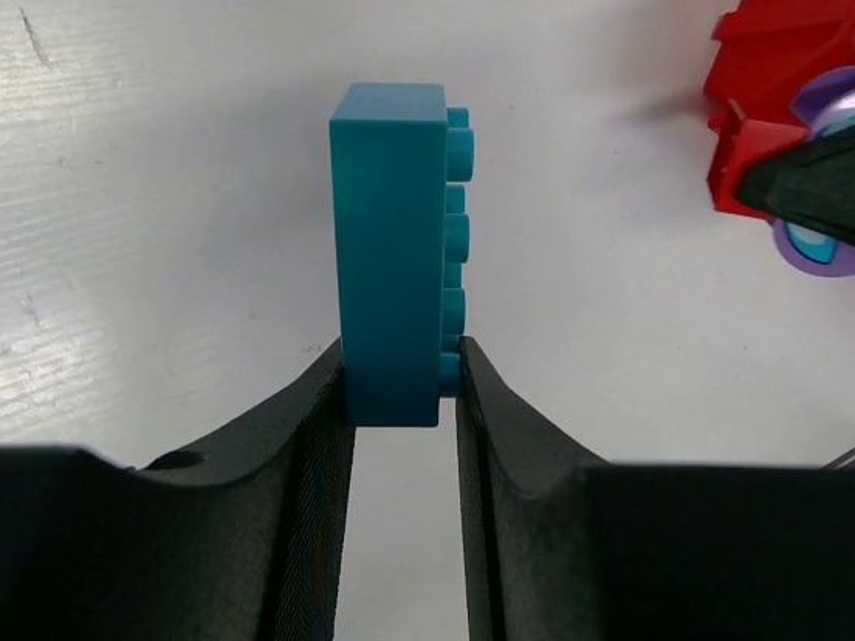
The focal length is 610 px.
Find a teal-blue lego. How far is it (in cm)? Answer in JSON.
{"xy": [400, 144], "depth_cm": 10.2}
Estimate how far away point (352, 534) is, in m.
0.299
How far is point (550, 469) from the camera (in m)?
0.073
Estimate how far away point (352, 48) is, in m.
0.243
